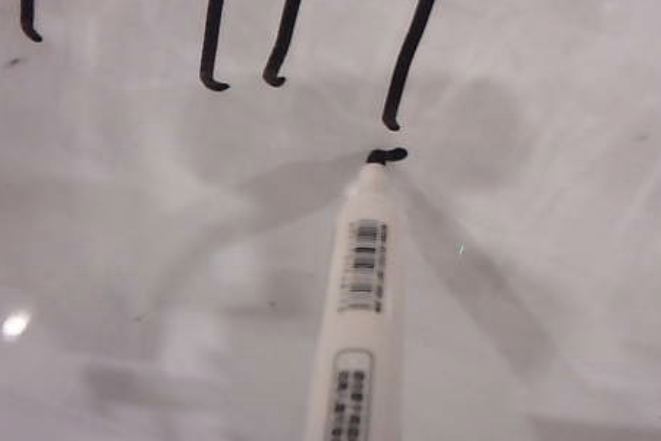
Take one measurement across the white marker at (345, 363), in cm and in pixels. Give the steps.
Physical span: about 1.5 cm
Endpoints: (314, 362), (400, 367)
Span in pixels = sqrt((400 - 314)^2 + (367 - 362)^2) = 86 px
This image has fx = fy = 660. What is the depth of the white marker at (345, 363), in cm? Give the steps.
Distance from the camera = focal length * physical span / span in pixels = 660 * 1.5 / 86 = 11.5 cm
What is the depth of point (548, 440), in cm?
20.7
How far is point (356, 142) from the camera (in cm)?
16.0
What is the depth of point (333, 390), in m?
0.10
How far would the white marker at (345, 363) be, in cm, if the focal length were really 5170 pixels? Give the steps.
Distance from the camera = focal length * physical span / span in pixels = 5170 * 1.5 / 86 = 90.2 cm
